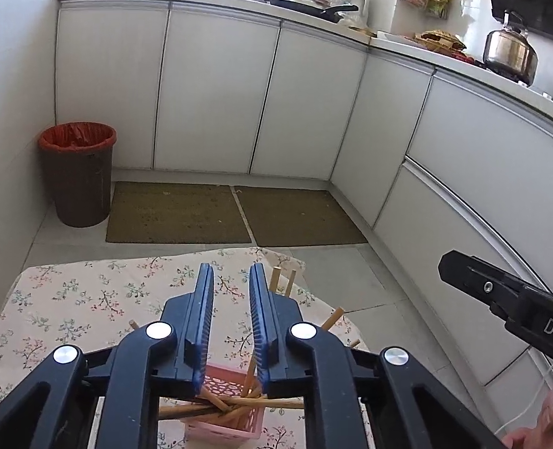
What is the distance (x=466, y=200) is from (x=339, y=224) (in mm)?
612

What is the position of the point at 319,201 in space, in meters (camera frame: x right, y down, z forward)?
(0.202, -0.104, 1.407)

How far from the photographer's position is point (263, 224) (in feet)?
3.794

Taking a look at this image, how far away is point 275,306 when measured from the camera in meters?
0.099

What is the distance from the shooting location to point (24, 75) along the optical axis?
20.82 inches

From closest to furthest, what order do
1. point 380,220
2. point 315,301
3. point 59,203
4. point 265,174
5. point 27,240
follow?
point 315,301 → point 27,240 → point 59,203 → point 380,220 → point 265,174

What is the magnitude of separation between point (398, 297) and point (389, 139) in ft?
1.864

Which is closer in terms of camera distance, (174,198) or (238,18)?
(238,18)

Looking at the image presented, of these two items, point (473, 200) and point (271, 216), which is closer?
point (473, 200)

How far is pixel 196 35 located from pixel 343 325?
3.169ft

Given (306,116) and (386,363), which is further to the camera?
(306,116)

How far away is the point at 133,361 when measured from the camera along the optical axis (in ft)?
0.212

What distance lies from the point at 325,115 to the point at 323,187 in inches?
15.12

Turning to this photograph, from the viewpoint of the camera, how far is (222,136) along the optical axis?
113.1 cm

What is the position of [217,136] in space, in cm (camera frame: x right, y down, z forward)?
(-22.6, -34.3, 112.4)

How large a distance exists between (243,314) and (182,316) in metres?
0.408

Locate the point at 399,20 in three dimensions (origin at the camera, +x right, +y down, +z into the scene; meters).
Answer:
(0.695, -1.037, 1.236)

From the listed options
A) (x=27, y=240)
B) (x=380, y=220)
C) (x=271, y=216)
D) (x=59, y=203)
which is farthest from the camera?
(x=271, y=216)

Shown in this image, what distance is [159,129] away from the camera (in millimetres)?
1027

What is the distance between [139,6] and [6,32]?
484 mm

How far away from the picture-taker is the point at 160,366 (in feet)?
0.229

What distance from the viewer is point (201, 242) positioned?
984 millimetres

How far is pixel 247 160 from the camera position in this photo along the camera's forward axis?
1241mm
